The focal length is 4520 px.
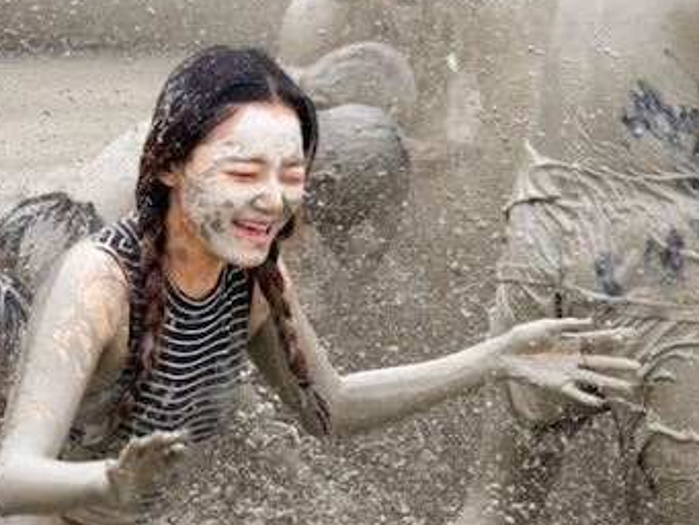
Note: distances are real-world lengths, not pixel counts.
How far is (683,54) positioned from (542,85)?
1.96 ft

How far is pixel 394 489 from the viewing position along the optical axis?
11.0 m

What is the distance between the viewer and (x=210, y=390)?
723 centimetres

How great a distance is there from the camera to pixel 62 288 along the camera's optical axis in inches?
263

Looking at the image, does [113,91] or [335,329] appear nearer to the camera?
[335,329]

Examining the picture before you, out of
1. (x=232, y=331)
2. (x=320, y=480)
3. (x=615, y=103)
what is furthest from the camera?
(x=320, y=480)

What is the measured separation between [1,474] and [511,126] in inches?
256

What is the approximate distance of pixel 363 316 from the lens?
11.4 meters

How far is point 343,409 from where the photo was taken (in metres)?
7.57

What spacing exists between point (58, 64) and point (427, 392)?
35.5 feet

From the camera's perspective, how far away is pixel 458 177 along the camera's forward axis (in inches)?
487

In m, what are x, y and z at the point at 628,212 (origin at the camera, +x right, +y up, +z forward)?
(0.55, 0.10, 8.92)

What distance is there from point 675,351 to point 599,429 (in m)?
2.10

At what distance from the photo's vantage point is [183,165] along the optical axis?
6.97 meters

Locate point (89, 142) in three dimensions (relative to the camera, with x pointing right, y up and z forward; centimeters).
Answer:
(-98, 45, 1701)

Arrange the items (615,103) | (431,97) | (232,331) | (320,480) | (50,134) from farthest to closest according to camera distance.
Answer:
(50,134)
(431,97)
(320,480)
(615,103)
(232,331)

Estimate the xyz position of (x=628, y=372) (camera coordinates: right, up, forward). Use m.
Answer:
(0.49, -0.19, 7.91)

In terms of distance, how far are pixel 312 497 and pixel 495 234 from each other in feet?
5.58

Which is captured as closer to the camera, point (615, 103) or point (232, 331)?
point (232, 331)

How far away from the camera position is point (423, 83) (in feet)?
42.9

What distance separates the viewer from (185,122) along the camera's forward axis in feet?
22.8

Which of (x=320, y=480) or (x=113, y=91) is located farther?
(x=113, y=91)

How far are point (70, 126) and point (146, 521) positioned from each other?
9935mm
